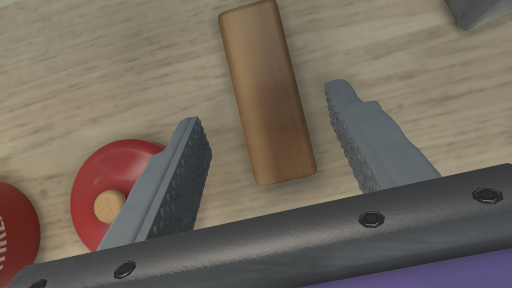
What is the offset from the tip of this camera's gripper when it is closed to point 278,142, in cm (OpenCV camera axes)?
(0.9, 1.1, 3.3)

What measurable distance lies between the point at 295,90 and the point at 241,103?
3.4 centimetres

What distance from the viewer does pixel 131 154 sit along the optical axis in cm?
24.6

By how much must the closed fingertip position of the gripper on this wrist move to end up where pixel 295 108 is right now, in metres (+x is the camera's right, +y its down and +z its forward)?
(0.019, -0.009, 0.032)

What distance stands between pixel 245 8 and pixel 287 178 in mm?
110

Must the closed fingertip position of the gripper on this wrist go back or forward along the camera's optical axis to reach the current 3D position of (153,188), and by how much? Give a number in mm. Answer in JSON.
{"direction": "back", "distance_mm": 61}

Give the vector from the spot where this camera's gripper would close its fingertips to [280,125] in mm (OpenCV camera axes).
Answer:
(10, 1, 33)

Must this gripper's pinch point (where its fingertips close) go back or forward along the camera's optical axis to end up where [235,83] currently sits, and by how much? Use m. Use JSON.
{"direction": "forward", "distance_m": 0.039}

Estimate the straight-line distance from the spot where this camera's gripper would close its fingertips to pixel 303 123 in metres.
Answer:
0.040

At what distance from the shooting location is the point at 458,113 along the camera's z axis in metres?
0.237

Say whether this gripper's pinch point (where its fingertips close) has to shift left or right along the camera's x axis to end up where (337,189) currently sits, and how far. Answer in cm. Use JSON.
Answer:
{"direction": "right", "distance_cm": 5.1}

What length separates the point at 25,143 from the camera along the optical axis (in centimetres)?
28.3

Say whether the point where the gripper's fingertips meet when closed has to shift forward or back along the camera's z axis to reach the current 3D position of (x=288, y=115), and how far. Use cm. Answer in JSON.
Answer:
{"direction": "forward", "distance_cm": 3.2}

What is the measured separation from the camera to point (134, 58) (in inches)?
10.76

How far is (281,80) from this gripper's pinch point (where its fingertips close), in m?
0.045

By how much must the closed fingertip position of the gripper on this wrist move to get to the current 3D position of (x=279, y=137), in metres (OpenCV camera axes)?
(0.009, 0.008, 0.033)

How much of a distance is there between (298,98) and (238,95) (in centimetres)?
3.7

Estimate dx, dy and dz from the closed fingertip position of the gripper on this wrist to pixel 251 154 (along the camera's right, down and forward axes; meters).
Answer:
(-0.008, 0.019, 0.035)

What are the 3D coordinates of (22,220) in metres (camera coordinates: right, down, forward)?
(-0.171, 0.056, 0.261)

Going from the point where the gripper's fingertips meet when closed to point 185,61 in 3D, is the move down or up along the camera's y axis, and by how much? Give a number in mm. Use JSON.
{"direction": "up", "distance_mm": 49}
